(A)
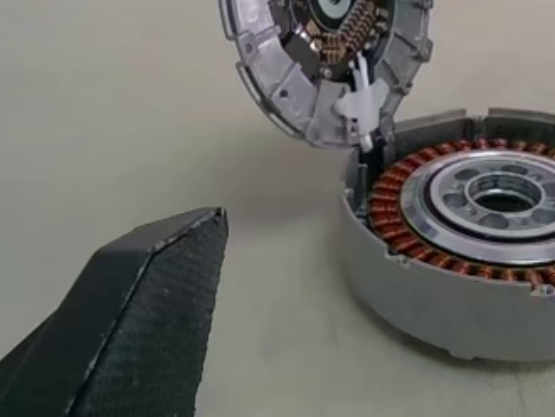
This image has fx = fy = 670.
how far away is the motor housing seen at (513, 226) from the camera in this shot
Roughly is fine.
Roughly 154 millimetres from the viewpoint.

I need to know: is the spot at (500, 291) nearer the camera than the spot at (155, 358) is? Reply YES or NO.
NO

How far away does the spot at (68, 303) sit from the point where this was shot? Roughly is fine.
Somewhere near 73 millimetres.

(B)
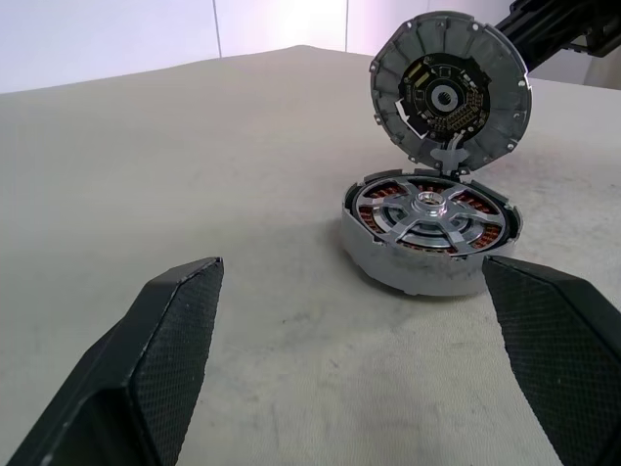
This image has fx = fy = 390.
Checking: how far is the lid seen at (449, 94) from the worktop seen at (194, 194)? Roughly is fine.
Best guess: 182 millimetres.

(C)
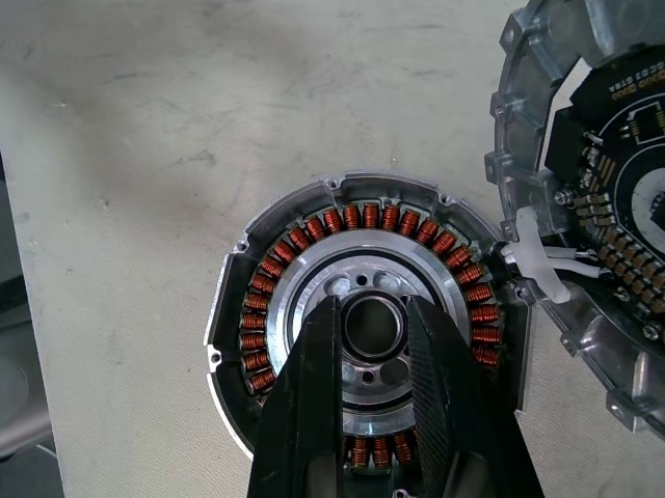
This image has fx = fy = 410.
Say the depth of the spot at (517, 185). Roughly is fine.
Maybe 99 millimetres.

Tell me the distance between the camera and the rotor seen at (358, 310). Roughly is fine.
Depth: 119 millimetres.

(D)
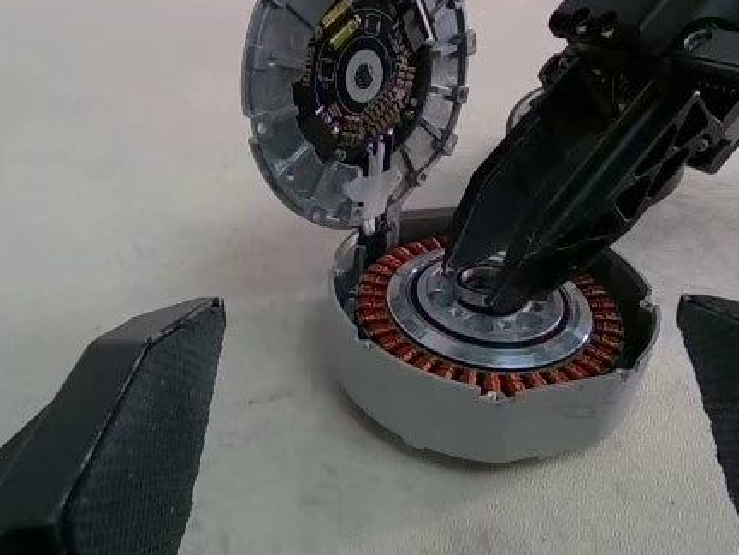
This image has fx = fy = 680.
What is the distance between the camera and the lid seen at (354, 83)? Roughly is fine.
Roughly 170 millimetres from the viewpoint.

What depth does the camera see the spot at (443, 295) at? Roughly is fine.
The camera is 176 millimetres from the spot at (443, 295).

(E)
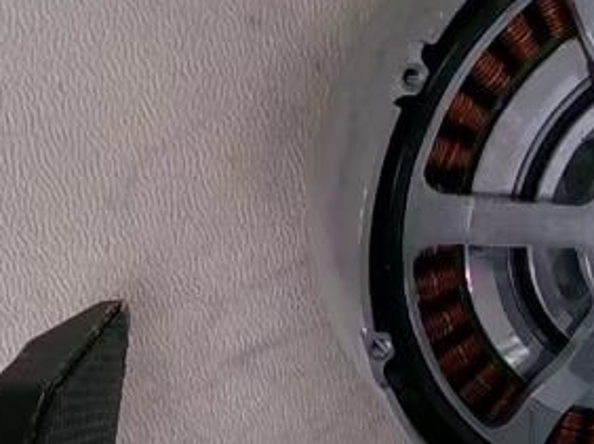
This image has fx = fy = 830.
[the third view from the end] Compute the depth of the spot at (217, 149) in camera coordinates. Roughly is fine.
164 millimetres from the camera.

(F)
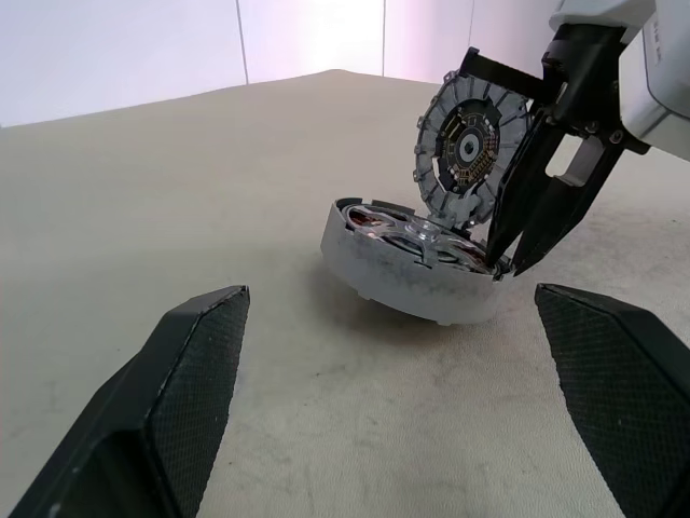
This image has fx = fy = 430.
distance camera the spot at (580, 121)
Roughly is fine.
Close to 178 millimetres.

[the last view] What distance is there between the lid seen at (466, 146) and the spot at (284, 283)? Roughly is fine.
Roughly 121 millimetres.

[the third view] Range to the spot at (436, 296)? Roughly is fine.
It's 118 millimetres away.

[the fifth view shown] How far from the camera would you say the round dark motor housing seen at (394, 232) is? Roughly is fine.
Depth: 104 millimetres.

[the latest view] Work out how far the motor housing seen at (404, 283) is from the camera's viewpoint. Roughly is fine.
Roughly 187 millimetres from the viewpoint.

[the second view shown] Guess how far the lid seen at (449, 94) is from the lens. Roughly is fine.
The camera is 215 millimetres from the lid seen at (449, 94).

